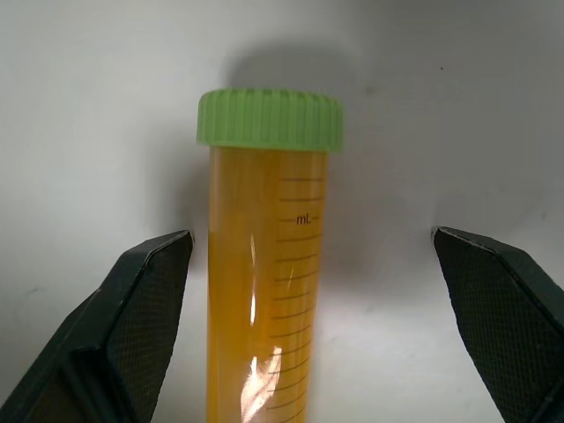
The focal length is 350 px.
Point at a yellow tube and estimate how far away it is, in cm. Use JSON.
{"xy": [267, 193], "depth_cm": 7.8}
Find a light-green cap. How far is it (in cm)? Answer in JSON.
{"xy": [275, 119], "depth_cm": 7.2}
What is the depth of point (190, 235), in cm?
10.2
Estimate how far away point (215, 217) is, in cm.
8.2
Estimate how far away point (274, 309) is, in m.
0.084
